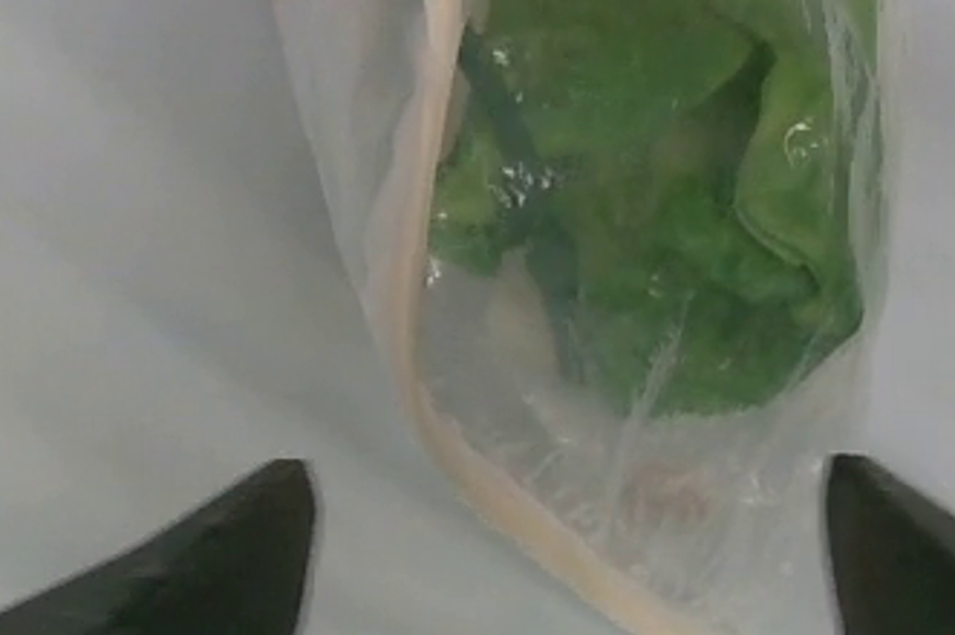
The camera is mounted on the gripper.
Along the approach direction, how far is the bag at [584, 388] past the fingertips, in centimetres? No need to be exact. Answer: 10
